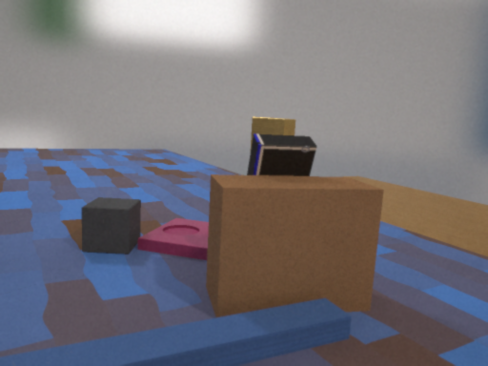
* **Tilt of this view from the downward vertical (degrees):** 80
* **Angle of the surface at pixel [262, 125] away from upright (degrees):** 0
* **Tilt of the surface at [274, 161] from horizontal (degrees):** 68
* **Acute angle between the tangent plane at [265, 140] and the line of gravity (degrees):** 67
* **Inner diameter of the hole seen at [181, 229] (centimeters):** 3.6
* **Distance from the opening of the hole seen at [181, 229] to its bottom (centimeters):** 0.3
